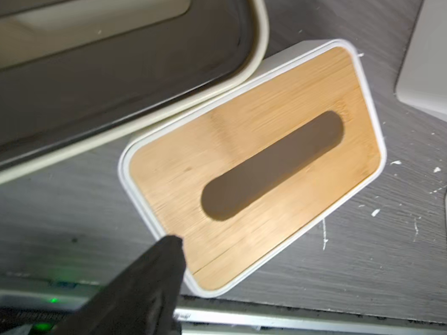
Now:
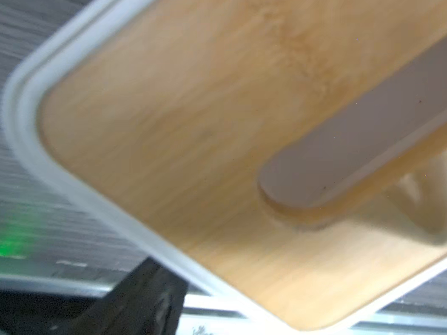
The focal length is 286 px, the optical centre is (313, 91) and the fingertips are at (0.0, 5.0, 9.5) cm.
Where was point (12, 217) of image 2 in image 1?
[104, 250]
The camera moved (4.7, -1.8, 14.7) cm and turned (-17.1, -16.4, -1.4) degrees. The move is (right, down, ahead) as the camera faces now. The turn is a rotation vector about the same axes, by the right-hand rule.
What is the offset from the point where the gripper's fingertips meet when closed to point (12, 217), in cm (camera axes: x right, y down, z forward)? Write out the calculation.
Same point in image 1: (104, 250)
Lens distortion: small
Corrected for the turn = (104, 250) rotated by (17.1, 16.4, 1.4) degrees = (222, 135)
Shift in x = 222 - 12 = 210 px
Pixels from centre = 222 - 313 = -91 px
Depth = (focal length * move right - pixels from centre * move ahead) / shift = (286 * 4.7 - (-91) * 14.7) / 210 = (1344.2 - (-1337.7)) / 210 = 2681.9 / 210 = 12.8 cm
Right of the camera ≈ -13.5 cm
Down from the camera ≈ 5.3 cm
From the fingertips = (right, down, depth) - fingertips = (-13.5, 5.3, 12.8) - (0.0, 5.0, 9.5) = (-13.5, 0.3, 3.3) cm
Would the fingertips close on that exact spot? no
